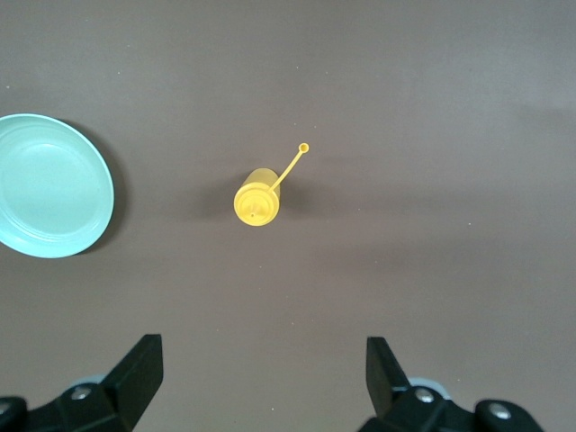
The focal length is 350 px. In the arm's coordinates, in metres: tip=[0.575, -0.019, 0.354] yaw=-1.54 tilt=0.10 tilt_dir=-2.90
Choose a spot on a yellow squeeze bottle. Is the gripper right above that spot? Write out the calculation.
Yellow squeeze bottle: at (256, 200)
Going straight down, the gripper lands at: (275, 205)
Offset right in the image ≈ -0.016 m
Offset up in the image ≈ 0.035 m
Image right, in the arm's axes = (cos(yaw), sin(yaw)) = (cos(-1.54), sin(-1.54)) = (0.031, -1.000)
Image up, in the arm's axes = (-sin(yaw), cos(yaw)) = (1.000, 0.031)
Move = offset right · image right + offset up · image up = -0.016 · (0.031, -1.000) + 0.035 · (1.000, 0.031) = (0.035, 0.017) m
New position = tip + move = (0.575, -0.019) + (0.035, 0.017) = (0.610, -0.002) m
Length of the move = √(0.035² + 0.017²) = 0.039 m
Lined up (within 0.02 m)? 0.039 ≥ 0.02, so no
